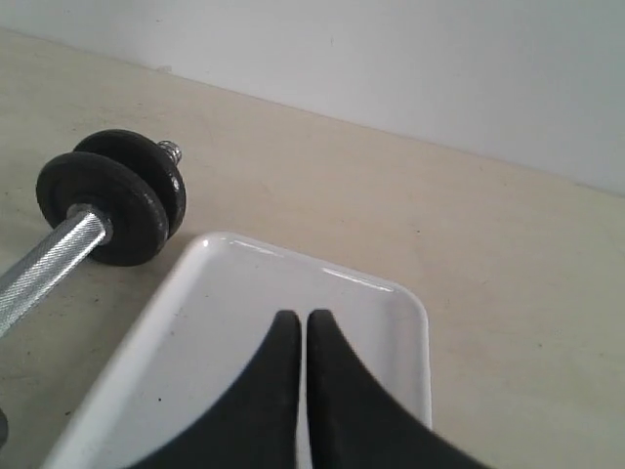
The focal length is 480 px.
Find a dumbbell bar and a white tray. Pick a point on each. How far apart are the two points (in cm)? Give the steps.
Dumbbell bar: at (111, 195), depth ≈ 31.1 cm
White tray: at (205, 322), depth ≈ 33.5 cm
Gap in the image plane ≈ 10.3 cm
Depth gap = 33.5 - 31.1 = 2.4 cm
Total distance = sqrt(gap in the image plane^2 + depth gap^2) = sqrt(10.3^2 + 2.4^2) = 10.6 cm
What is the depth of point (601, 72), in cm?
59.1
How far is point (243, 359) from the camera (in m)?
0.318
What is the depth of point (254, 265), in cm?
39.2
